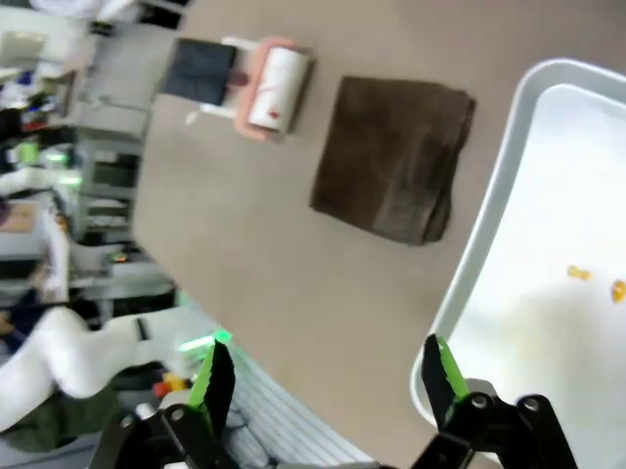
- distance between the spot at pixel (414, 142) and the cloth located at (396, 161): 2.7 centimeters.
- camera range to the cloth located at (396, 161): 34.7 centimeters.
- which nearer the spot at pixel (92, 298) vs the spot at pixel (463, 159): The spot at pixel (463, 159).
